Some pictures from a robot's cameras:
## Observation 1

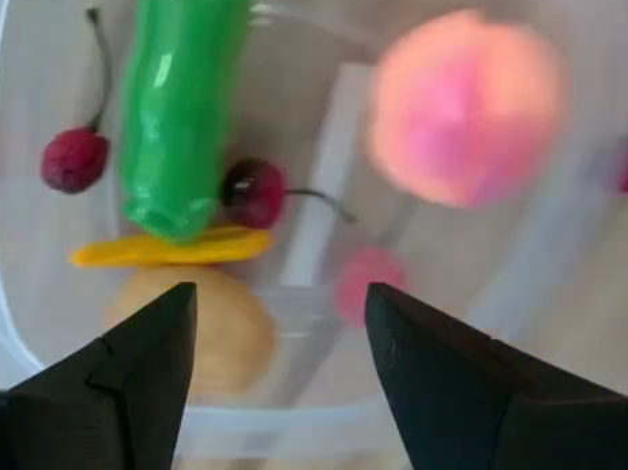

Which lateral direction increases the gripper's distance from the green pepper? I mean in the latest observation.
Right
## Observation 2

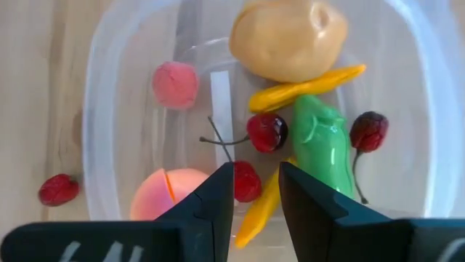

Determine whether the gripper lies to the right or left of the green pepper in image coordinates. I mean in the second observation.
Left
